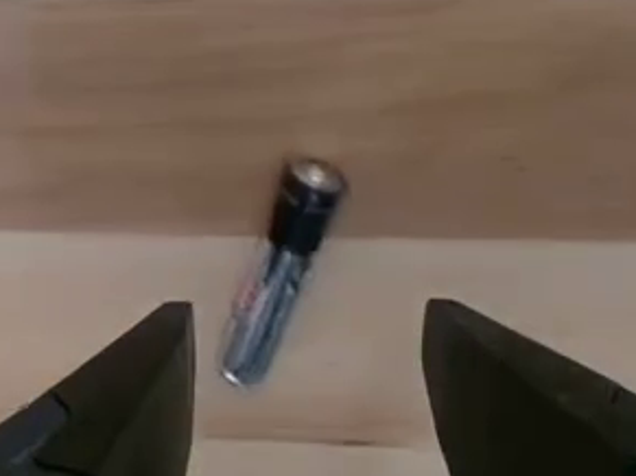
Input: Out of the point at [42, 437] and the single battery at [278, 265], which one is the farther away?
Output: The single battery at [278, 265]
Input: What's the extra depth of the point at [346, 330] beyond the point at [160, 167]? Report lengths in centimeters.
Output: 2cm
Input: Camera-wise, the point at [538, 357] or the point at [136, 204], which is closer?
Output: The point at [538, 357]
